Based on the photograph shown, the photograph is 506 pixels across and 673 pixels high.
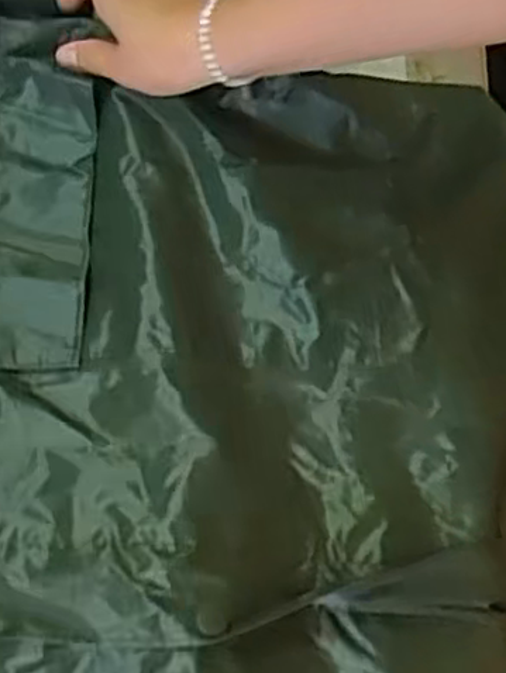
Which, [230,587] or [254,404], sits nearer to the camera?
[230,587]

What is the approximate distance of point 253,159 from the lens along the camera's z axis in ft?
1.621

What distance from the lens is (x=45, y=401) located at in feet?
1.488

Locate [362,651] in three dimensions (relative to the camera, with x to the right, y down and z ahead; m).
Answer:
(0.047, 0.136, 0.422)

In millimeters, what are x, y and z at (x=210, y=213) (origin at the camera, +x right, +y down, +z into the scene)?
(-23, -67, 497)

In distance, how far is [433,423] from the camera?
0.460m

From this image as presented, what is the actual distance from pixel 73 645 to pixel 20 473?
81 mm

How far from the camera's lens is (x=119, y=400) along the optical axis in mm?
450

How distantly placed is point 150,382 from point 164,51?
17.2 cm

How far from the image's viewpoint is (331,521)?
445 millimetres

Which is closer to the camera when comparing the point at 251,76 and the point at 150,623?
the point at 150,623

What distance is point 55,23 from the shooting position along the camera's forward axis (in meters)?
0.523

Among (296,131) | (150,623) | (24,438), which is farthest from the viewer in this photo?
(296,131)

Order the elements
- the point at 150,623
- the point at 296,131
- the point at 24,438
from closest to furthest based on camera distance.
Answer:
the point at 150,623, the point at 24,438, the point at 296,131

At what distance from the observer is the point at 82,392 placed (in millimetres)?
454

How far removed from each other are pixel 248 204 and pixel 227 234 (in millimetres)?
20

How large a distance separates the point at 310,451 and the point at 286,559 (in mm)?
53

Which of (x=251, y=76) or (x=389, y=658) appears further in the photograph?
(x=251, y=76)

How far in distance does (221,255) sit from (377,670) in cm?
21.1

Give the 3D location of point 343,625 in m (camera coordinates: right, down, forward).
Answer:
(0.039, 0.127, 0.428)

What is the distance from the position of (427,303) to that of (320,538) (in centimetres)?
13.4

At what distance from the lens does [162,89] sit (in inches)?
19.09

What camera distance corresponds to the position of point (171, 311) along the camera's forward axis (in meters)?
0.457
